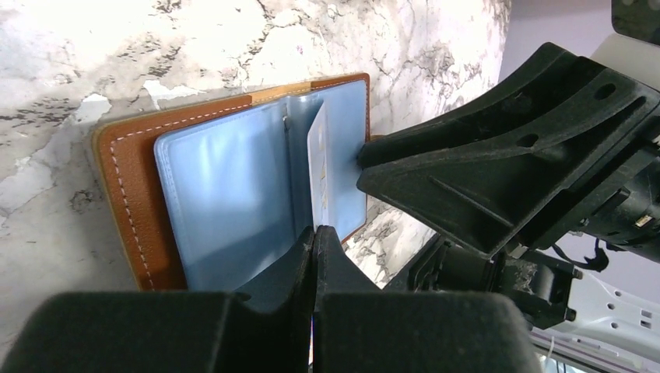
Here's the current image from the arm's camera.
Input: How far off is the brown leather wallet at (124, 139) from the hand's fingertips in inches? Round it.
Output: approx. 3 inches
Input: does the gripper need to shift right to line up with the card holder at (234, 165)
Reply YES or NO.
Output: NO
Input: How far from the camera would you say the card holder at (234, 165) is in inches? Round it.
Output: approx. 5 inches
